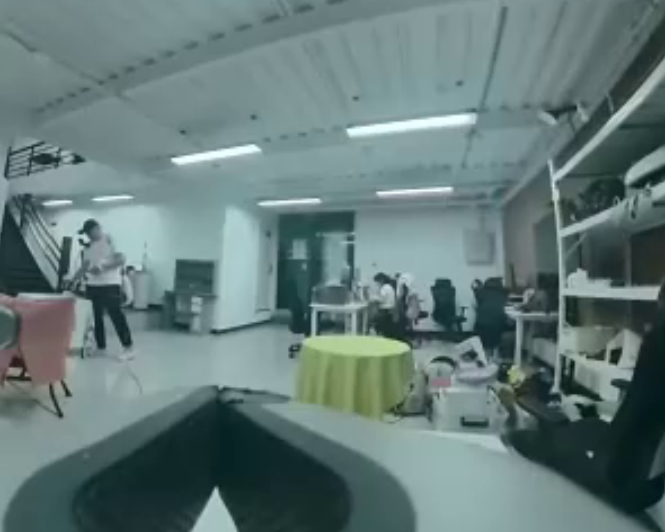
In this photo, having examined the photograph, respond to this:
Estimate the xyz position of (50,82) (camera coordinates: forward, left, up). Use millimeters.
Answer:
(2310, 2747, 1855)

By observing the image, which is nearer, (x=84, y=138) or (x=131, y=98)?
(x=131, y=98)

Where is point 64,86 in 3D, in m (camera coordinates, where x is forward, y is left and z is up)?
(2.429, 2.651, 1.835)

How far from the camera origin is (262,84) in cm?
295.9

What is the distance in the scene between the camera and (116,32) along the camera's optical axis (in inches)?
74.09

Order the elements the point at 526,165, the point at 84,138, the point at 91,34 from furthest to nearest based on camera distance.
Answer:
the point at 526,165 > the point at 84,138 > the point at 91,34

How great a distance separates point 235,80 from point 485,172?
4.359m

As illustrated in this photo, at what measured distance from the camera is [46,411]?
173.5 centimetres

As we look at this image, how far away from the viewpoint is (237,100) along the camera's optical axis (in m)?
3.209

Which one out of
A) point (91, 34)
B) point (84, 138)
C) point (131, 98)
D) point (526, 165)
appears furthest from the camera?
point (526, 165)

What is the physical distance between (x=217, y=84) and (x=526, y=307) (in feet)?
14.191

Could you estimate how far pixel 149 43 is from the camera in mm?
2115

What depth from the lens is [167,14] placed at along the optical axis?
6.013 ft

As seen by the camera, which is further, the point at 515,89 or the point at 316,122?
the point at 316,122

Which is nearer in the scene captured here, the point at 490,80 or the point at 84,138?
the point at 490,80

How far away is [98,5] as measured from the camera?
1559mm

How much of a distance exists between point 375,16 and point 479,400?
8.035 feet

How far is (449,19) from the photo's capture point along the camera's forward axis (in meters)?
2.185

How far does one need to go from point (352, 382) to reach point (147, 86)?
2820 mm

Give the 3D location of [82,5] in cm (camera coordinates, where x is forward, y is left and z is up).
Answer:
(151.5, 164.2, 185.0)

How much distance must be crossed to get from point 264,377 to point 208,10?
3489mm

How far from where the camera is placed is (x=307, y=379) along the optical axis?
1852mm

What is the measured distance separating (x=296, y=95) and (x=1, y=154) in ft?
11.530
